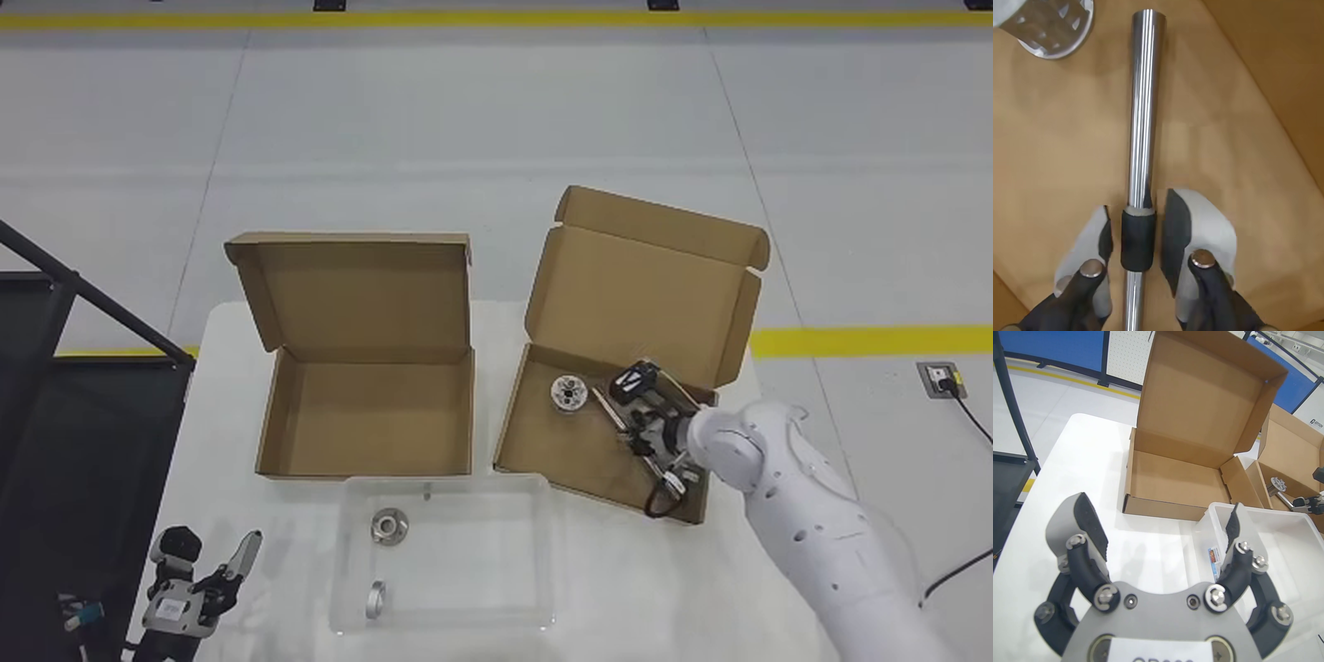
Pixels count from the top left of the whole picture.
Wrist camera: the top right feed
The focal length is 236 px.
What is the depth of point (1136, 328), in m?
0.143
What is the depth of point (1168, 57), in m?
0.121
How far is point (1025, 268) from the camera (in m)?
0.171
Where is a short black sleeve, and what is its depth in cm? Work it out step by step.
Pixel: (1137, 238)
Opposite edges: (1121, 238), (1154, 240)
Span in pixels = sqrt((1154 - 1121)^2 + (240 - 238)^2) = 33 px
Physical span: about 1.8 cm
Distance = focal length * physical span / span in pixels = 236 * 1.8 / 33 = 12.9 cm
